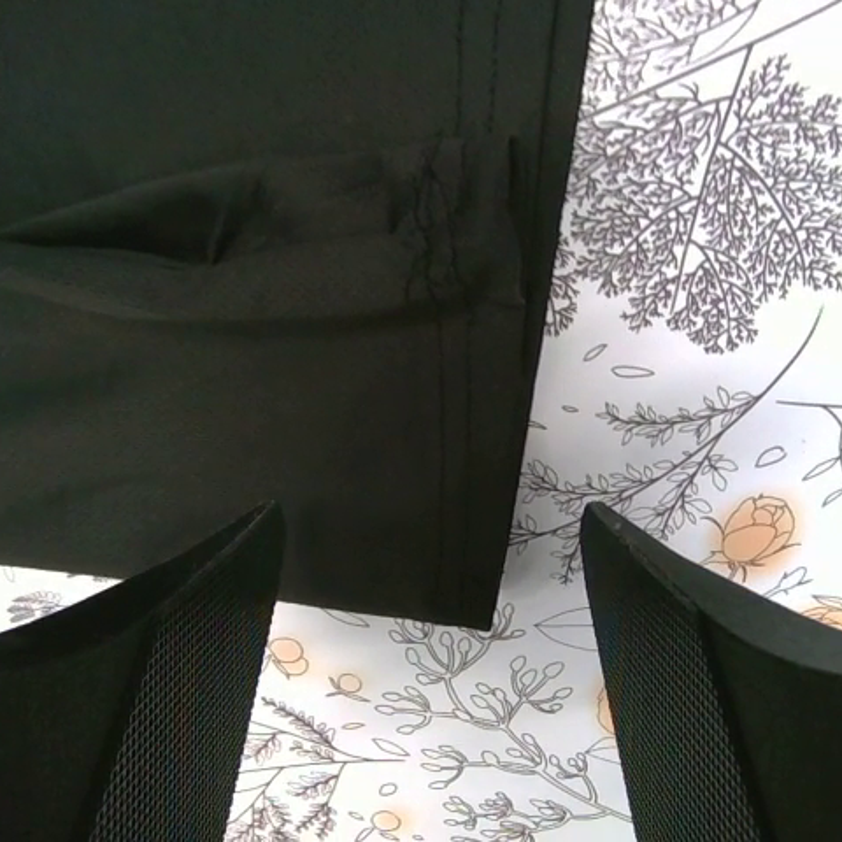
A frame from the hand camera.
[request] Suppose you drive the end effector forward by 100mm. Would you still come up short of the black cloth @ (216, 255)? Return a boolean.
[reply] False
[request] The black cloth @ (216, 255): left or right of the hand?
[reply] Left
